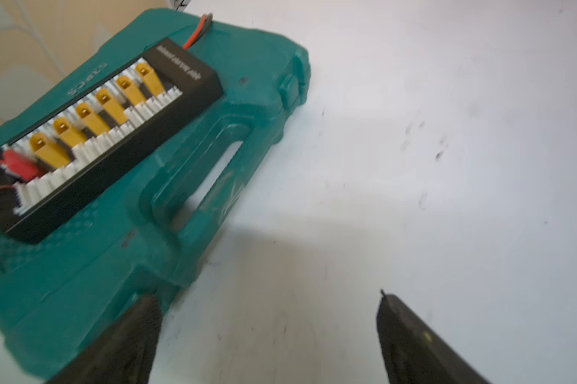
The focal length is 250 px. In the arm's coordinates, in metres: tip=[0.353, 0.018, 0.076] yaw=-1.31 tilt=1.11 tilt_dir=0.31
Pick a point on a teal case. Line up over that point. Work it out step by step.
Teal case: at (143, 174)
Where the gripper would land: (280, 328)
Gap right in the picture: about -0.079 m
Gap up in the picture: about 0.072 m
Picture right, in the arm's axes = (cos(yaw), sin(yaw)) = (cos(-1.31), sin(-1.31)) = (0.258, -0.966)
Picture up, in the arm's axes = (-sin(yaw), cos(yaw)) = (0.966, 0.258)
Move = gap right * picture right + gap up * picture up = -0.079 * (0.258, -0.966) + 0.072 * (0.966, 0.258) = (0.049, 0.095) m
Goal = tip + move = (0.353, 0.018) + (0.049, 0.095) = (0.402, 0.113) m
Length of the move = sqrt(0.049^2 + 0.095^2) = 0.107 m
Lined up before moving (within 0.02 m)? 0.107 >= 0.02, so no
